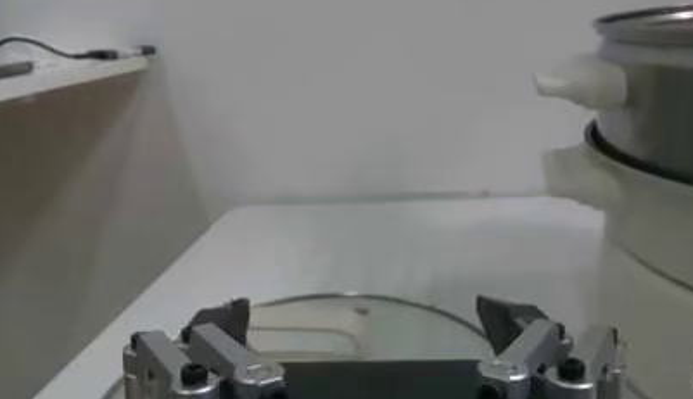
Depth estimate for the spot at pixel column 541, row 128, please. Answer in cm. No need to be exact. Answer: I'd estimate 67 centimetres.
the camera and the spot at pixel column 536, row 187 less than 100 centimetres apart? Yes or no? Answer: yes
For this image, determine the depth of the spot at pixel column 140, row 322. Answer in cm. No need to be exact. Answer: Around 49 centimetres.
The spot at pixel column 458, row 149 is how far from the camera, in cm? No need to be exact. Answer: The depth is 69 centimetres.
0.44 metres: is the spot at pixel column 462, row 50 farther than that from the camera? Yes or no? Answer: yes
